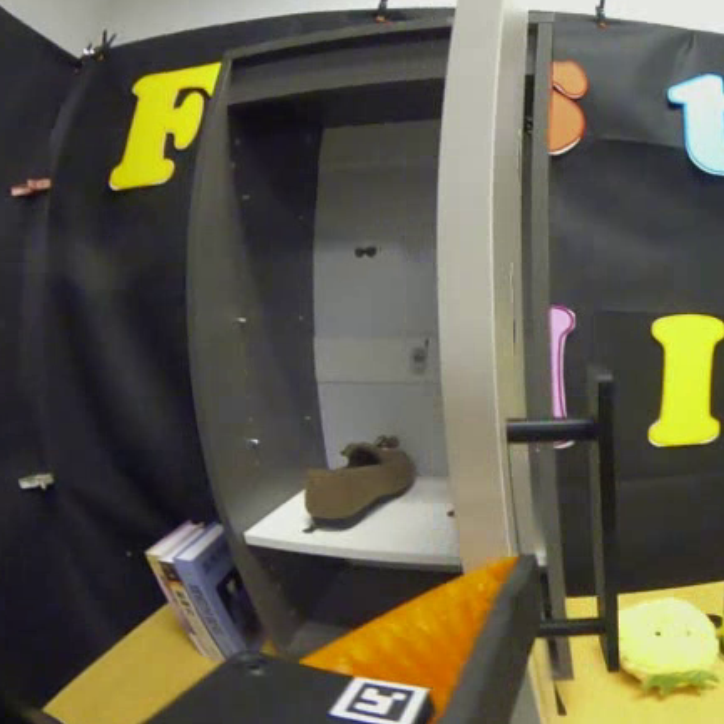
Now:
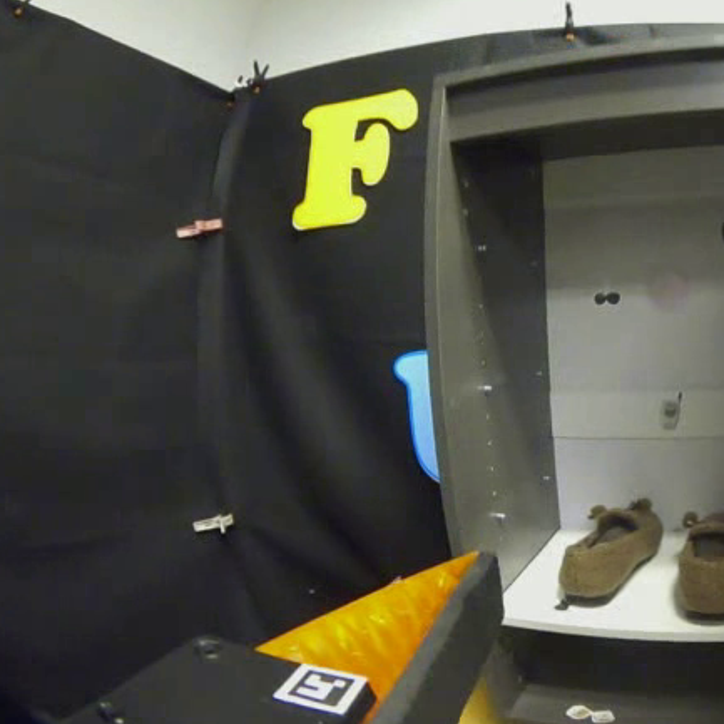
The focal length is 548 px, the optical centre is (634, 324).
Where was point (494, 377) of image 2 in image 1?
[252, 318]
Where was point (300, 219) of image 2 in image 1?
[116, 180]
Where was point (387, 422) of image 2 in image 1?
[177, 373]
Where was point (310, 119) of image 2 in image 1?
[139, 86]
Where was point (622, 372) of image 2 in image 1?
[377, 319]
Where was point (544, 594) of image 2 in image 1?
[294, 519]
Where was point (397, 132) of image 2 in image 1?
[208, 100]
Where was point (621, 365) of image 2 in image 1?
[376, 313]
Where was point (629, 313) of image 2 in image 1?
[384, 265]
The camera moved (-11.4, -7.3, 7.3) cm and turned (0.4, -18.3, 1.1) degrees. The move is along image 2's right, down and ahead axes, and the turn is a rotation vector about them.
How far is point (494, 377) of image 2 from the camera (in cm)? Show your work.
Same point in image 1: (252, 318)
Lens distortion: too large to triangulate
Depth by eye ≈ 57.8 cm
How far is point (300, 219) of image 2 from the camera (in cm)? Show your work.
Same point in image 1: (116, 180)
Lens distortion: too large to triangulate
Depth by eye ≈ 90.5 cm
